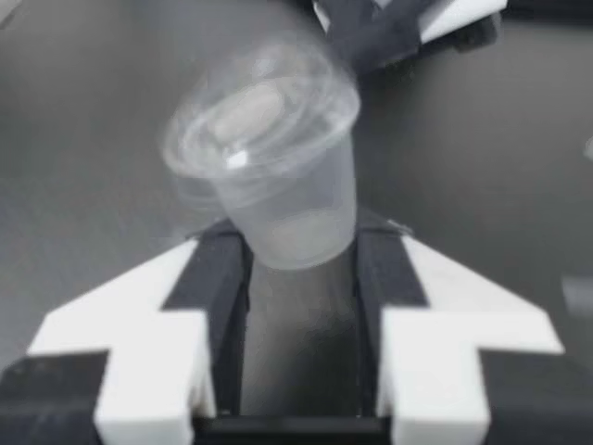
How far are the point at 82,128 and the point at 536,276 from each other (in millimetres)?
289

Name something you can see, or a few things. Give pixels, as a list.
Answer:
- cup (268, 158)

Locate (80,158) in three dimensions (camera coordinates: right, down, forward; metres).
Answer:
(-0.131, -0.045, 0.362)

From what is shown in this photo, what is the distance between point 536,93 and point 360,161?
6.27 inches

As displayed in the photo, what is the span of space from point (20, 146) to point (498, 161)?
11.80 inches

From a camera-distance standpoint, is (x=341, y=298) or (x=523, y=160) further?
(x=523, y=160)

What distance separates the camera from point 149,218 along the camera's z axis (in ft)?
1.087

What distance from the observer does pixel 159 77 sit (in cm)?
42.2

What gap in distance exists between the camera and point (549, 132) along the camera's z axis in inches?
15.69

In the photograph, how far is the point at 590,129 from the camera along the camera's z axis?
403 millimetres

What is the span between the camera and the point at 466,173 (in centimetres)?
36.6

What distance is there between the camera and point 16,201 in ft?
1.099

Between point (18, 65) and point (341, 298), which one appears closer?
point (341, 298)

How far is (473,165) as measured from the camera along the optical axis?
0.372 meters

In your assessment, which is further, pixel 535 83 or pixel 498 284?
pixel 535 83

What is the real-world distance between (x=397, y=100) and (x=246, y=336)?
0.216 metres

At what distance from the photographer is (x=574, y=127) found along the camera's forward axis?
15.89 inches

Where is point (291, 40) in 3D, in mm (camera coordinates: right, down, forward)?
(-2, -147, 456)
